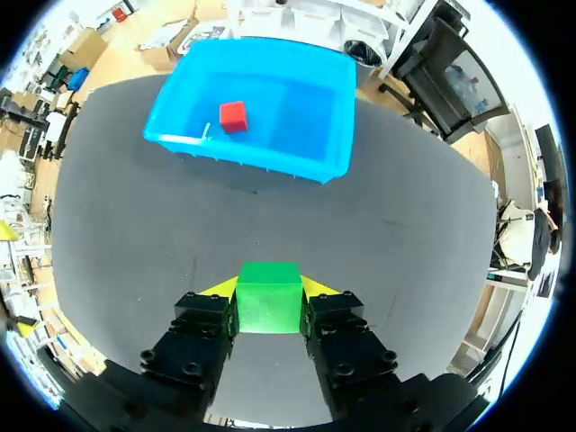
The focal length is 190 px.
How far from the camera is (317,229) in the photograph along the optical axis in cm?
23.1

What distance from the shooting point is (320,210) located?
23.2 centimetres

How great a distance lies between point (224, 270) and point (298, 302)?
6.28 inches

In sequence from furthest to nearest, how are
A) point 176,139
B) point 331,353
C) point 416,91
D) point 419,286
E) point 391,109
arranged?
point 391,109 → point 416,91 → point 419,286 → point 176,139 → point 331,353

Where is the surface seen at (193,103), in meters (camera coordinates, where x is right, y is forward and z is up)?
(-0.126, 0.236, 0.163)

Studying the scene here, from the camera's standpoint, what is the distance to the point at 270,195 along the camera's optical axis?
0.765 ft

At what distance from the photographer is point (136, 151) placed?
0.234 meters

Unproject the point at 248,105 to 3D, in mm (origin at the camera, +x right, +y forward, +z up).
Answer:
(-40, 238, 147)

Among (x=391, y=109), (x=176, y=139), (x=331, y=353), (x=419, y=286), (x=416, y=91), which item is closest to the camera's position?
(x=331, y=353)

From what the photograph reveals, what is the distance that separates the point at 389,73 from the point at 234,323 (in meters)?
1.680

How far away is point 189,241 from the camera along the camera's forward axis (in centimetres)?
23.0

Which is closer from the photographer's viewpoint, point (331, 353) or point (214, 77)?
point (331, 353)

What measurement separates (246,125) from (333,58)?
146 millimetres

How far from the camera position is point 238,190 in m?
0.233

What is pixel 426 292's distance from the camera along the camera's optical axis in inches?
8.86

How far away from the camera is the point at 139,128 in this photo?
0.237 meters

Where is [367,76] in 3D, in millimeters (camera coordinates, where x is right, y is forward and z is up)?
(544, 837, 807)

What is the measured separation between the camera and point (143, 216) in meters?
0.230

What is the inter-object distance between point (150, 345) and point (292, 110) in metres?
0.456

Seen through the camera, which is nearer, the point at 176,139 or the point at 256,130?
the point at 176,139

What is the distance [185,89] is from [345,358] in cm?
31.2

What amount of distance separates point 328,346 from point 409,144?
0.308 meters
